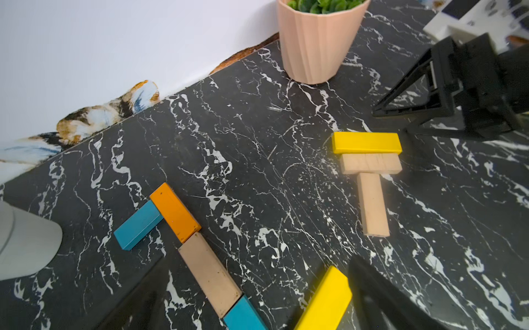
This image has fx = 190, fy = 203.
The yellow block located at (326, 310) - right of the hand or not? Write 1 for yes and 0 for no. 1
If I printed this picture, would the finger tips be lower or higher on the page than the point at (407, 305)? Higher.
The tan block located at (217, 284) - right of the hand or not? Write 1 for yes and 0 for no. 0
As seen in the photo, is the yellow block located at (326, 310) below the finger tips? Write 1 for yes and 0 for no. 1.
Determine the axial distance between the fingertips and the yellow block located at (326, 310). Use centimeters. Roughly 4.3 centimeters.
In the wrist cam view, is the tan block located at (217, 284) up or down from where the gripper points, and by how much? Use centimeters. 12.8 centimeters down.
